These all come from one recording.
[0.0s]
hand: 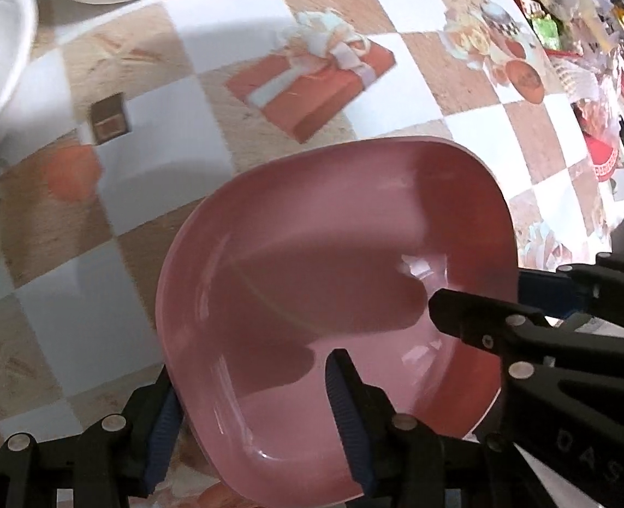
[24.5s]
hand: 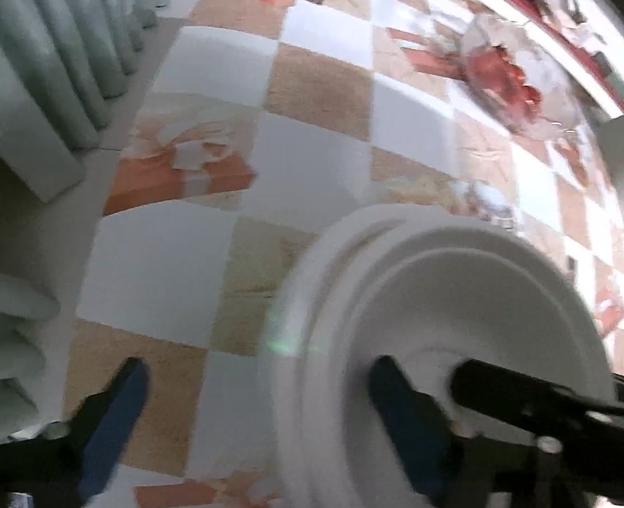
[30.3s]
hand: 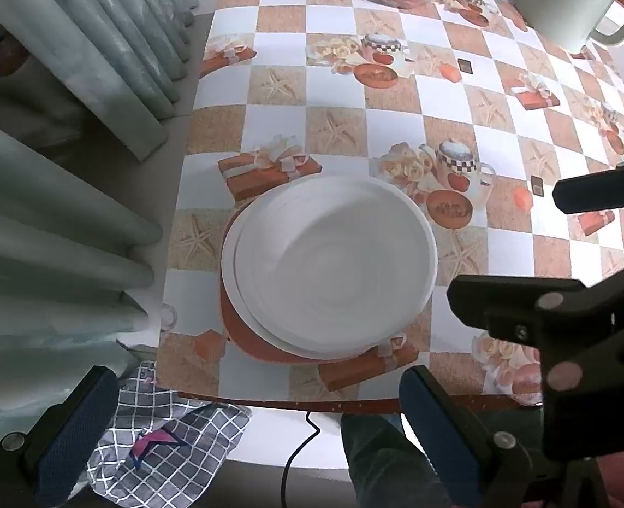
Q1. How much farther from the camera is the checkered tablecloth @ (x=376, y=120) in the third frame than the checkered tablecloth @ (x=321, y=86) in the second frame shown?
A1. 6.1in

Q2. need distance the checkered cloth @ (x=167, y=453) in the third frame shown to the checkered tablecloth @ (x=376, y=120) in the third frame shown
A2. Approximately 30.2in

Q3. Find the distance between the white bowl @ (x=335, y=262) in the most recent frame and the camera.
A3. Approximately 10.1in

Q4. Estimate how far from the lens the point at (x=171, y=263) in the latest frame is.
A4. Approximately 12.2in

